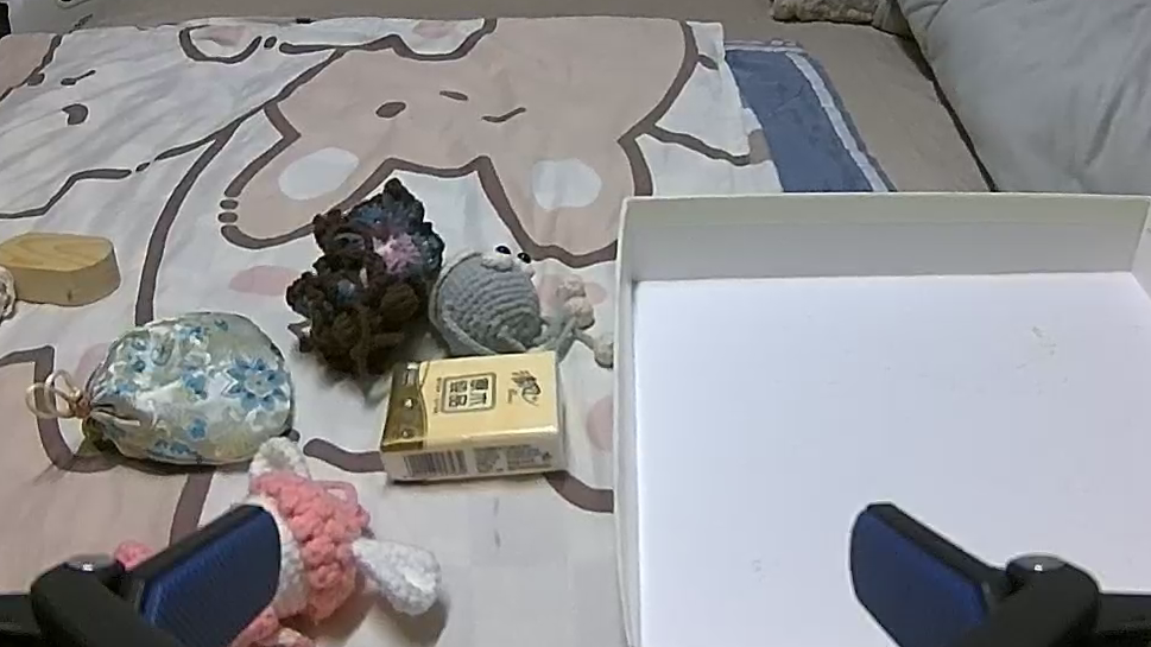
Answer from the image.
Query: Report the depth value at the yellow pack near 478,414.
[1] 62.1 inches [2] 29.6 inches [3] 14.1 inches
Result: [3] 14.1 inches
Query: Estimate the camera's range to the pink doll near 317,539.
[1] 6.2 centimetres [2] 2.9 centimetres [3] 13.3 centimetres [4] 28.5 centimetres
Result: [4] 28.5 centimetres
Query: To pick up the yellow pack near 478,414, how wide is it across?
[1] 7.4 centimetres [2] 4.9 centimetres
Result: [1] 7.4 centimetres
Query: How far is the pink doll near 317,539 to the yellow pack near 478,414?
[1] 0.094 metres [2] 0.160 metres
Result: [1] 0.094 metres
